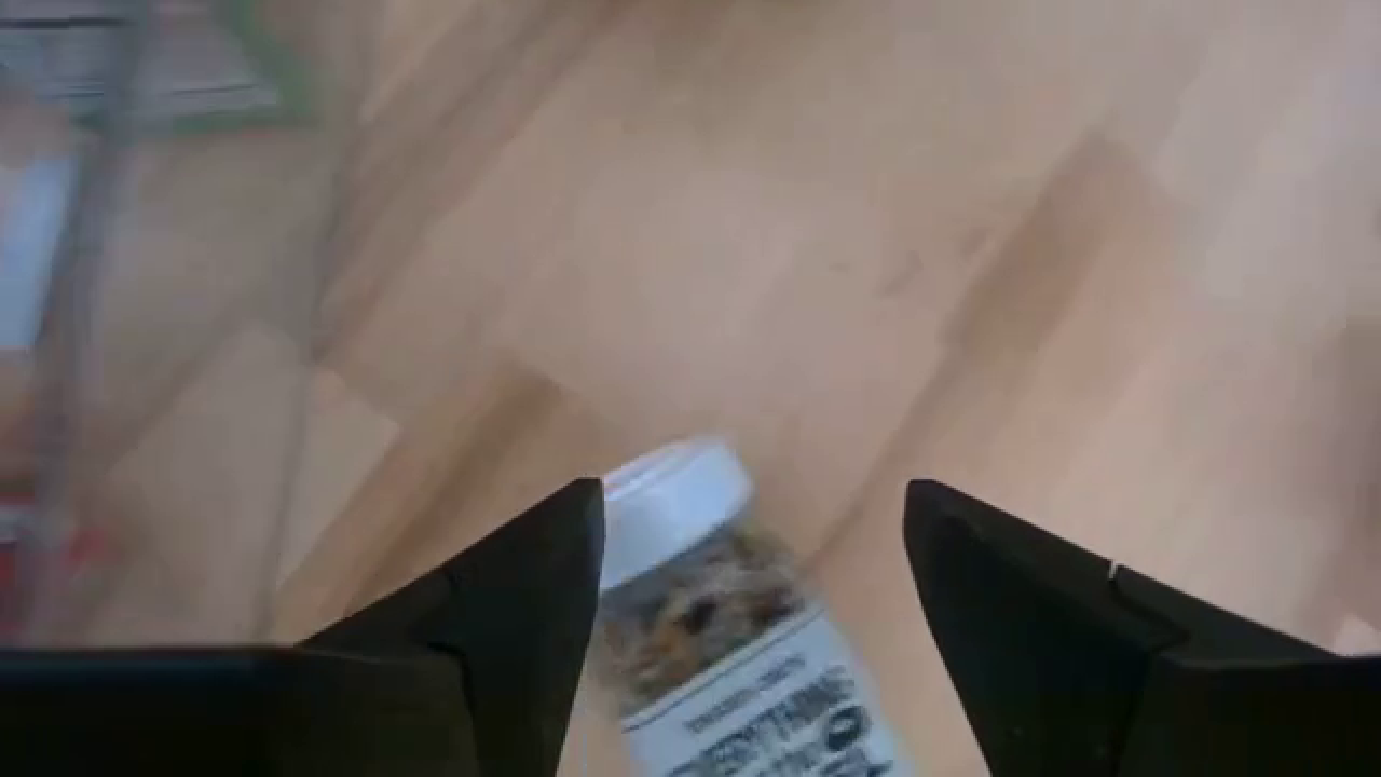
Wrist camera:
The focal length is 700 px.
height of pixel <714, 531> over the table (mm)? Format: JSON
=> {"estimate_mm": 35}
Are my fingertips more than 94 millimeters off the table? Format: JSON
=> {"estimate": false}
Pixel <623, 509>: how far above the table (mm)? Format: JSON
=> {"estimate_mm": 34}
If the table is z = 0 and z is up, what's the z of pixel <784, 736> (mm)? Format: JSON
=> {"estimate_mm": 43}
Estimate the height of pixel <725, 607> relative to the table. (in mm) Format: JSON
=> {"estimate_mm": 39}
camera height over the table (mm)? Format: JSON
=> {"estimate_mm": 160}
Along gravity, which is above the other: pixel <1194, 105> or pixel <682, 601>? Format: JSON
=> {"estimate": "pixel <682, 601>"}
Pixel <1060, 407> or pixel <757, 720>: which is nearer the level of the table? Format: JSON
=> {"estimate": "pixel <1060, 407>"}
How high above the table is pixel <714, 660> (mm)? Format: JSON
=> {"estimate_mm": 42}
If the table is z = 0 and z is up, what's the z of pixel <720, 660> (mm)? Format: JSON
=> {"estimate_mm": 42}
